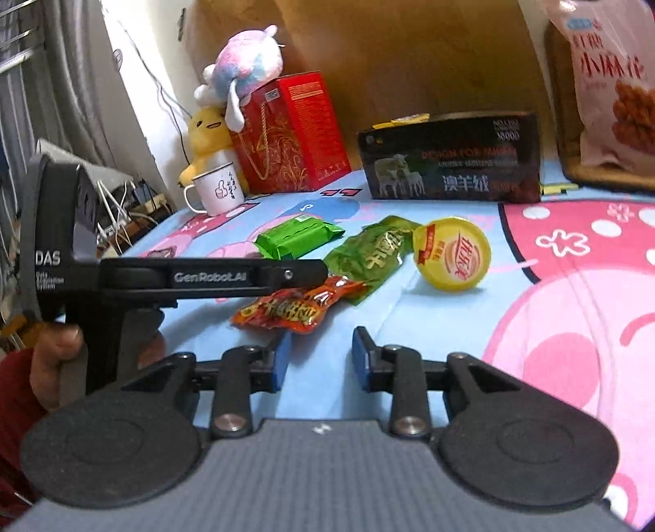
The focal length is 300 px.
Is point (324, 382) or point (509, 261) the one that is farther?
point (509, 261)

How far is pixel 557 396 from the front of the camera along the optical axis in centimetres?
9.1

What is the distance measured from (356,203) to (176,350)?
0.853 ft

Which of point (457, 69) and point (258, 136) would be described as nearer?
point (457, 69)

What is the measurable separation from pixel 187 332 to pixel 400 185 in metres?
0.26

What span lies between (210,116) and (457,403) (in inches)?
25.74

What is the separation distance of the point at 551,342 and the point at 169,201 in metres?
0.92

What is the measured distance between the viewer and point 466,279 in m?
0.17

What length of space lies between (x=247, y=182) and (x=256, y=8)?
15.27 inches

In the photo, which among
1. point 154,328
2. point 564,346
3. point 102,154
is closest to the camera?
point 564,346

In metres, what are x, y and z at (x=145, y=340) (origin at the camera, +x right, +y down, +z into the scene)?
(-0.100, 0.044, 0.151)

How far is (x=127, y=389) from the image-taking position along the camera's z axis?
2.56 inches

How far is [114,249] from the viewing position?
0.71 m

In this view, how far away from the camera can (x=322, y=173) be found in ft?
1.62

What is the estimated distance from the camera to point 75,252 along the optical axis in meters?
0.11

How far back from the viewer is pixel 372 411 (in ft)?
0.41

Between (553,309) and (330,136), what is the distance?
448 mm

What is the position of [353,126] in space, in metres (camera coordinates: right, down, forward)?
(0.062, -0.250, 0.523)

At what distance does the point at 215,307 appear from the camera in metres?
0.26

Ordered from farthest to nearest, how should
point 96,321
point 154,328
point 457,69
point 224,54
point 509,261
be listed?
1. point 224,54
2. point 457,69
3. point 509,261
4. point 154,328
5. point 96,321

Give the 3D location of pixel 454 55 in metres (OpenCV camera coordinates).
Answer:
(0.195, -0.301, 0.337)

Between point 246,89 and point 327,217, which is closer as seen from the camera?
point 327,217

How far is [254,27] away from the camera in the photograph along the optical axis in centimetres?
49.0
